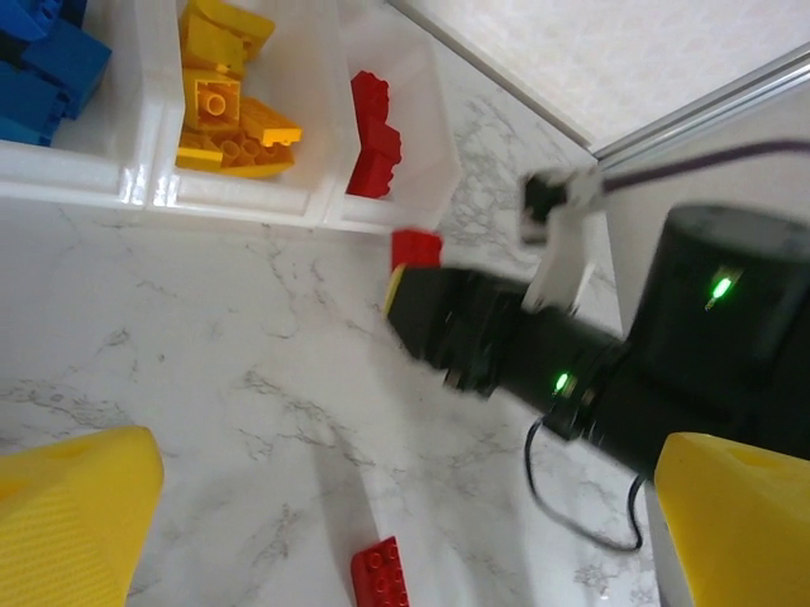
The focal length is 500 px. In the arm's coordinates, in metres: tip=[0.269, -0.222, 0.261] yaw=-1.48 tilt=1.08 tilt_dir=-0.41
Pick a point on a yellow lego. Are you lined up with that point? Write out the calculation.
Yellow lego: at (262, 123)
Where the gripper would land if lowered vertically: (108, 472)
Gap right in the picture ≈ 0.040 m
Gap up in the picture ≈ 0.234 m
Picture right, in the arm's axes = (cos(yaw), sin(yaw)) = (cos(-1.48), sin(-1.48)) = (0.091, -0.996)
Picture up, in the arm's axes = (-sin(yaw), cos(yaw)) = (0.996, 0.091)
Move = gap right * picture right + gap up * picture up = 0.040 * (0.091, -0.996) + 0.234 * (0.996, 0.091) = (0.237, -0.019) m
Target = tip + move = (0.269, -0.222) + (0.237, -0.019) = (0.506, -0.241) m
Distance to move = sqrt(0.237^2 + (-0.019)^2) = 0.238 m
Lined up (within 0.02 m)? 0.238 >= 0.02, so no
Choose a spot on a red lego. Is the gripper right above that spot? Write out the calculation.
Red lego: at (377, 578)
Where the gripper would land if lowered vertically: (108, 472)
Gap right in the picture ≈ 0.173 m
Gap up in the picture ≈ -0.063 m
Picture right, in the arm's axes = (cos(yaw), sin(yaw)) = (cos(-1.48), sin(-1.48)) = (0.091, -0.996)
Picture up, in the arm's axes = (-sin(yaw), cos(yaw)) = (0.996, 0.091)
Move = gap right * picture right + gap up * picture up = 0.173 * (0.091, -0.996) + (-0.063) * (0.996, 0.091) = (-0.047, -0.178) m
Target = tip + move = (0.269, -0.222) + (-0.047, -0.178) = (0.222, -0.400) m
Distance to move = sqrt((-0.047)^2 + (-0.178)^2) = 0.184 m
Lined up (within 0.02 m)? 0.184 >= 0.02, so no
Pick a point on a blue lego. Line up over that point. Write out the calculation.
Blue lego: at (68, 60)
Where the gripper would land if lowered vertically: (108, 472)
Gap right in the picture ≈ -0.073 m
Gap up in the picture ≈ 0.222 m
Picture right, in the arm's axes = (cos(yaw), sin(yaw)) = (cos(-1.48), sin(-1.48)) = (0.091, -0.996)
Picture up, in the arm's axes = (-sin(yaw), cos(yaw)) = (0.996, 0.091)
Move = gap right * picture right + gap up * picture up = -0.073 * (0.091, -0.996) + 0.222 * (0.996, 0.091) = (0.214, 0.093) m
Target = tip + move = (0.269, -0.222) + (0.214, 0.093) = (0.483, -0.129) m
Distance to move = sqrt(0.214^2 + 0.093^2) = 0.233 m
Lined up before moving (within 0.02 m)? 0.233 >= 0.02, so no
